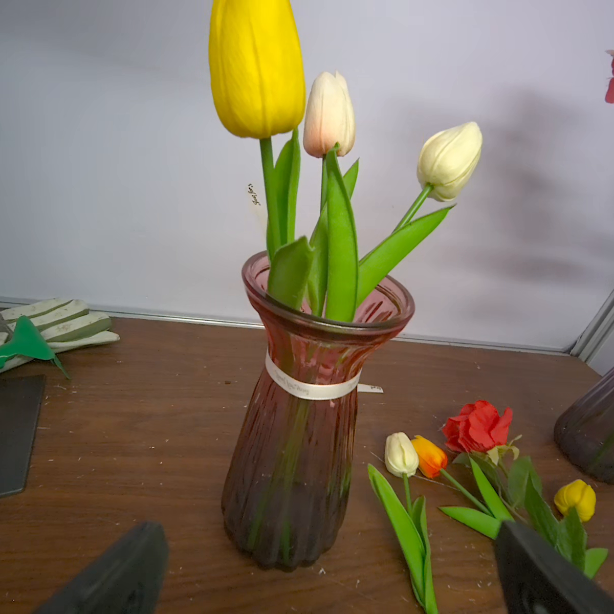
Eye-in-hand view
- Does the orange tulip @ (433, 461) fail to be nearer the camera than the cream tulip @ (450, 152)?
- Yes.
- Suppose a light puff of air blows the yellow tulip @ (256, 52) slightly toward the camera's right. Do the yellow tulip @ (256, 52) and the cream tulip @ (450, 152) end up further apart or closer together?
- Closer together.
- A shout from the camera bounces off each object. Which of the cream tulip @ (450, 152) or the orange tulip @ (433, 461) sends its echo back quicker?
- The cream tulip.
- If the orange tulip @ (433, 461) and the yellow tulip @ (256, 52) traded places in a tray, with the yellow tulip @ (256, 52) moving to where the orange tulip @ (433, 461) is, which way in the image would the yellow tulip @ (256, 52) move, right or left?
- Right.
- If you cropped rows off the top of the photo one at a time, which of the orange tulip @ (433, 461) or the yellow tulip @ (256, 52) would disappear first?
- The yellow tulip.
